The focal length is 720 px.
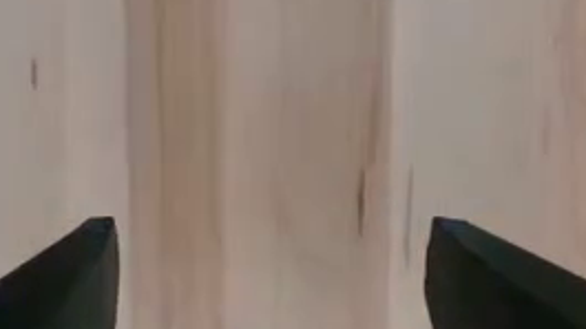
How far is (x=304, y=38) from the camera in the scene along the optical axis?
19.5 centimetres

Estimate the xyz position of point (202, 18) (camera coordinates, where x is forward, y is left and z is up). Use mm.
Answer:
(196, 25, 40)

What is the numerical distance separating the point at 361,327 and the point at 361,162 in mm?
45

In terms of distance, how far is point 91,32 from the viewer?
19.7cm

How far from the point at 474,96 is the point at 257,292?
7.8 centimetres

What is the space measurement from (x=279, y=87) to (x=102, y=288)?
0.114 metres

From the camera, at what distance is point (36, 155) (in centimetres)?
20.1

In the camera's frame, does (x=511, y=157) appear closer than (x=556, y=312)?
No

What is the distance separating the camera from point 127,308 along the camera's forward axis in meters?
0.203

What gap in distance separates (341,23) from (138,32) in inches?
2.21

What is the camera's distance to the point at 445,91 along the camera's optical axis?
19.4 cm

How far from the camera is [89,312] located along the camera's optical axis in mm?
83

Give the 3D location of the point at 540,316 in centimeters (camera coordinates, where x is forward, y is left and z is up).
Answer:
(8.1, -2.6, -1.6)

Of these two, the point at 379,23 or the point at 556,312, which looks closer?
the point at 556,312

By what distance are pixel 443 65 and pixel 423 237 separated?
1.81 inches

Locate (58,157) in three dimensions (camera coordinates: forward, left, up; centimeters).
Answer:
(20.0, 6.7, 0.2)

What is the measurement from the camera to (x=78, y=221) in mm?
202

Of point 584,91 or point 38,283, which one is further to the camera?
point 584,91

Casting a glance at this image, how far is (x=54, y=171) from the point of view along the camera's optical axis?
7.90 inches

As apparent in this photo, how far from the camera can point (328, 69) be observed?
0.641 feet
